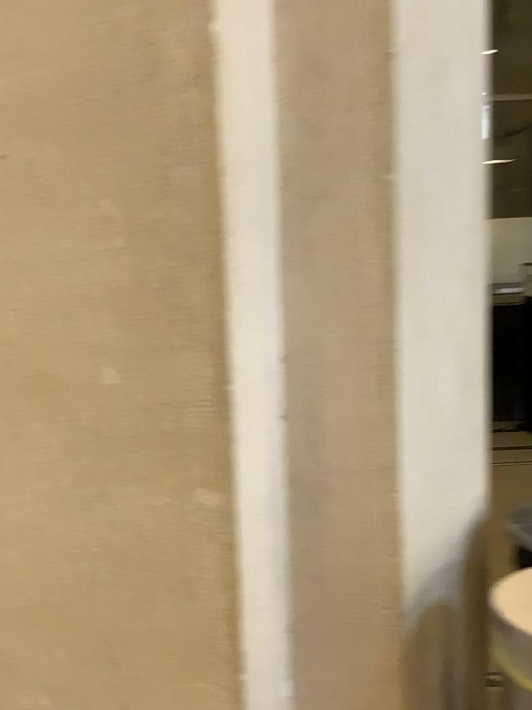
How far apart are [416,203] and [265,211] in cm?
23

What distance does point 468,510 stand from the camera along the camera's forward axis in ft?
5.52

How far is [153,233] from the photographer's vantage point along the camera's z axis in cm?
126

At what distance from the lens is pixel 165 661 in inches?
52.6

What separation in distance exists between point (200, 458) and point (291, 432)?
19 cm

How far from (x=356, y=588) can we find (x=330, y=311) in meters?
0.42

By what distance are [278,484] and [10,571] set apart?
451mm

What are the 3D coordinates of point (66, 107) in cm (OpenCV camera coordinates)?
(-28, -35, 129)

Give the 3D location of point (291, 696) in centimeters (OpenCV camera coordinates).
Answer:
(4, 54, 145)

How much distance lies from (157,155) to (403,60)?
1.25ft

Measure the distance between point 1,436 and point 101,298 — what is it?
11.5 inches

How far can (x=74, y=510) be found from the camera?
1370mm

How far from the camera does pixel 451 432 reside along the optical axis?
5.11 ft

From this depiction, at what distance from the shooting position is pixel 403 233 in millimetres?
1336

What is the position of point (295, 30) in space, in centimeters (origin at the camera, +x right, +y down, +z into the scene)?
(4, -46, 133)

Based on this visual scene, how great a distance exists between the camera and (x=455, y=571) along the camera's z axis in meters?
1.62

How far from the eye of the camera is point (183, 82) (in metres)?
1.21

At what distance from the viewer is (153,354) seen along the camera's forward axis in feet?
4.19
